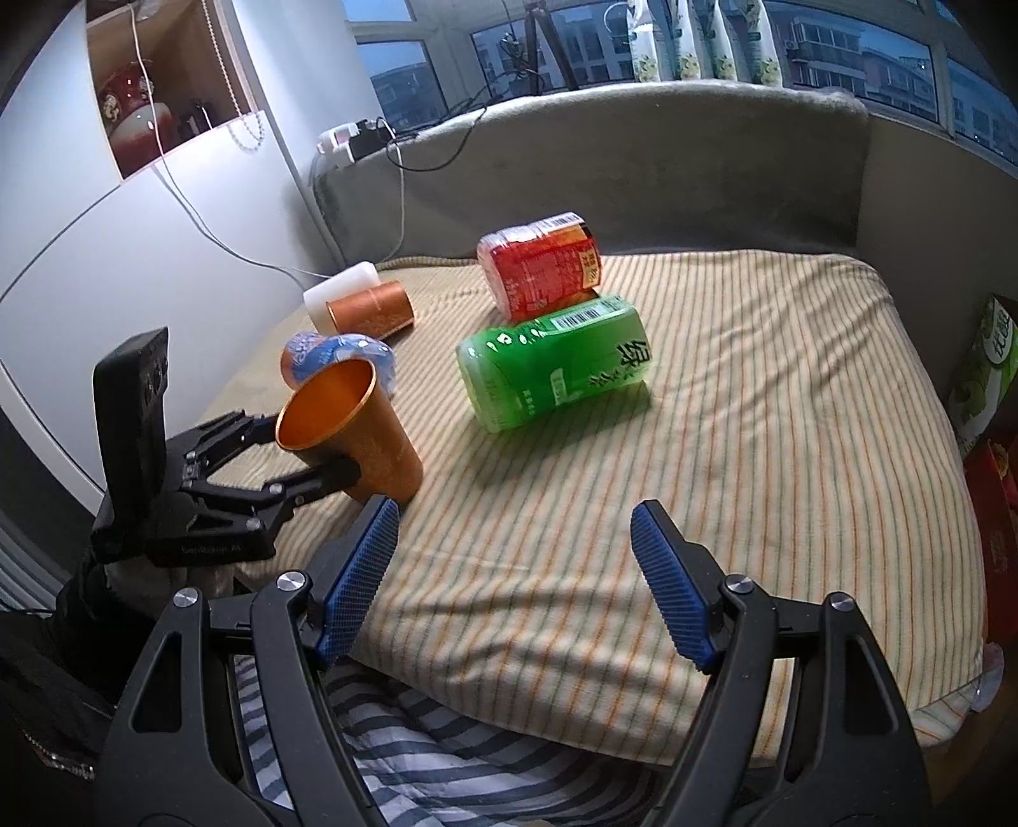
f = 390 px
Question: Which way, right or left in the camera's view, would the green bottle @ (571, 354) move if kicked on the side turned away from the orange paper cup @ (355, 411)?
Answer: left

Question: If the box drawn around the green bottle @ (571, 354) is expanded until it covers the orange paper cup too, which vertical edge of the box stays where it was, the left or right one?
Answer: right

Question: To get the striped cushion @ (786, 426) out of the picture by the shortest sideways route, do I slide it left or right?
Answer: right

